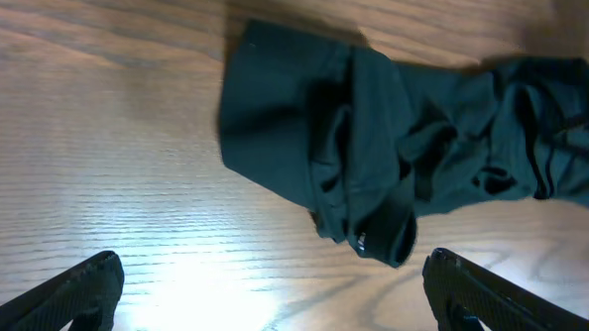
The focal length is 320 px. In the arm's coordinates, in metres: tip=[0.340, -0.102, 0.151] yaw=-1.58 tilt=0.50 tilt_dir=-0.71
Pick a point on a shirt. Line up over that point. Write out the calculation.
Shirt: pixel (371, 143)
Where the gripper would land: (202, 180)
Gap right in the picture ≈ 0.104 m
Gap up in the picture ≈ 0.031 m
Picture right, in the arm's axes = (cos(yaw), sin(yaw)) = (cos(-1.58), sin(-1.58)) = (-0.009, -1.000)
Picture up, in the arm's axes = (-sin(yaw), cos(yaw)) = (1.000, -0.009)
Move = gap right * picture right + gap up * picture up = 0.104 * (-0.009, -1.000) + 0.031 * (1.000, -0.009) = (0.030, -0.104) m
Goal = tip + move = (0.340, -0.102) + (0.030, -0.104) = (0.370, -0.206) m
Length of the move = sqrt(0.030^2 + (-0.104)^2) = 0.108 m
Already lined up (within 0.02 m)? 0.108 >= 0.02, so no
